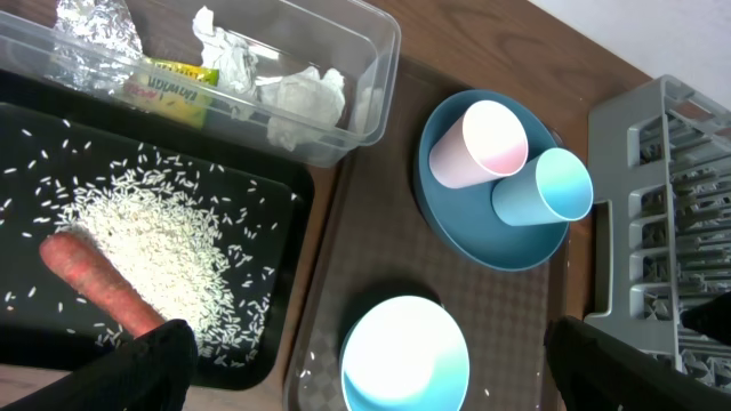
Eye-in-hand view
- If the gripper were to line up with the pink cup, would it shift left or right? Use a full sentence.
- With respect to the fingers, the pink cup is located on the right.
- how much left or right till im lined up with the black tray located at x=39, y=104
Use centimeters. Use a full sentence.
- Measured sideways from the fingers, the position of the black tray located at x=39, y=104 is 26.3 centimeters left.
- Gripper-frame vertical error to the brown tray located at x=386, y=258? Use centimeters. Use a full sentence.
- The TCP, moving up or down in the end effector's frame to center on the brown tray located at x=386, y=258, needs to go 14.2 centimeters down.
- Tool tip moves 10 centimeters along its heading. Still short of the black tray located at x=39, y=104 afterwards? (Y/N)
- Y
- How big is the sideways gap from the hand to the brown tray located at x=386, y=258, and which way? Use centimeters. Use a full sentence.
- The horizontal offset in the image from the tool tip to the brown tray located at x=386, y=258 is 1.9 centimeters right.
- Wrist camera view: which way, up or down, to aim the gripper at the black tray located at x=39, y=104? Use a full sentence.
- In the wrist camera image, pointing straight at the black tray located at x=39, y=104 requires the gripper to move up.
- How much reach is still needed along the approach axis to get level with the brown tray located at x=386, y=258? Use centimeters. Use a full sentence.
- Counting only the direction the gripper points, the brown tray located at x=386, y=258 is ahead of the jaw tips by 24.5 centimeters.
